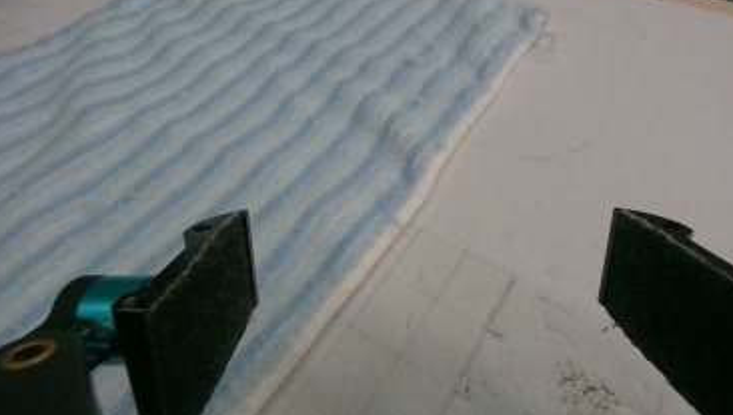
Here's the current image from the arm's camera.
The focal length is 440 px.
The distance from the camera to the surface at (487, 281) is 153 millimeters.
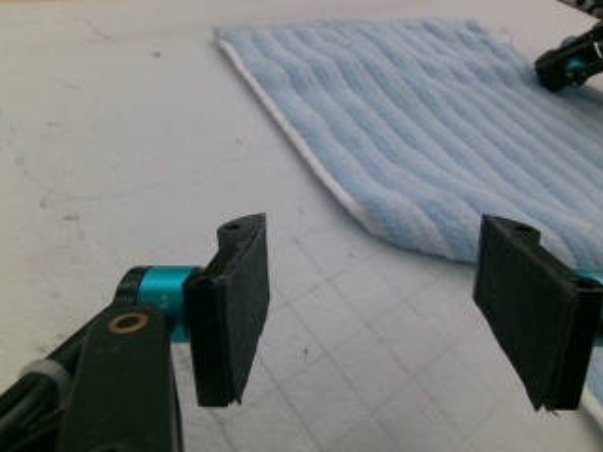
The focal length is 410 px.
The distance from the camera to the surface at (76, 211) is 172 millimeters.
